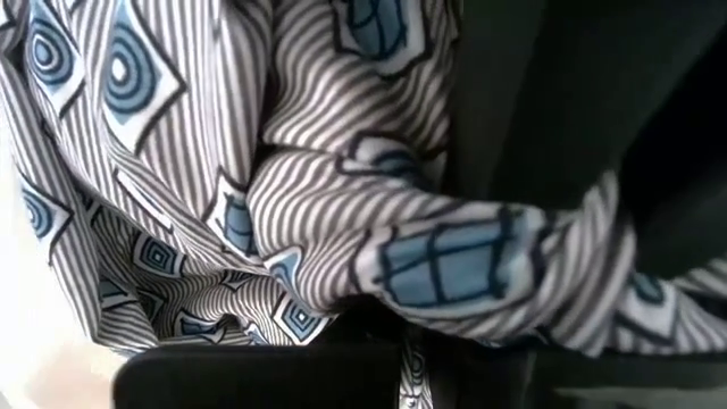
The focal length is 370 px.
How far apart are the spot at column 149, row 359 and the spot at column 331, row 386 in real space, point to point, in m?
approx. 0.018 m
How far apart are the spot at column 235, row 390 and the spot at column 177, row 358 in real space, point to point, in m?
approx. 0.007 m
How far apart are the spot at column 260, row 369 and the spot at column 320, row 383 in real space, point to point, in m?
approx. 0.006 m
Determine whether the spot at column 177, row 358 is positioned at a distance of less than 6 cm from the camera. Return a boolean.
true
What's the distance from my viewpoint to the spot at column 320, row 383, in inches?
approx. 1.4 in
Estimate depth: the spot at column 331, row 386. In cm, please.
approx. 3.7 cm
